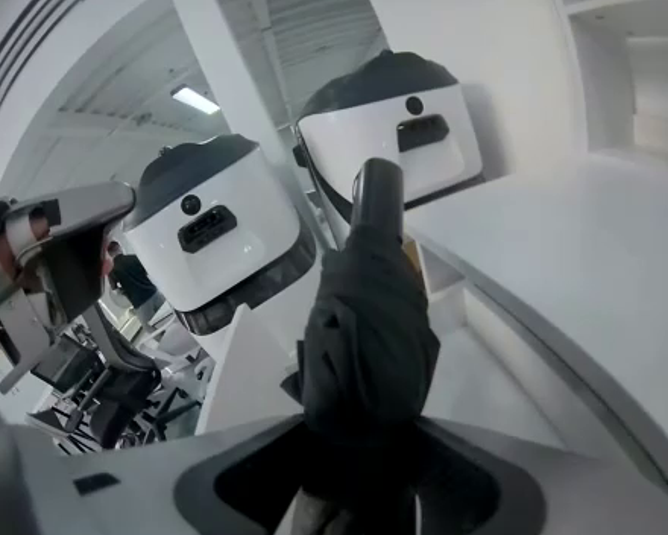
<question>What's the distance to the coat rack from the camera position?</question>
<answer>I'd need a view that shows the coat rack, and this one doesn't.</answer>
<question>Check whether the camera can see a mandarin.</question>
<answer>No.</answer>
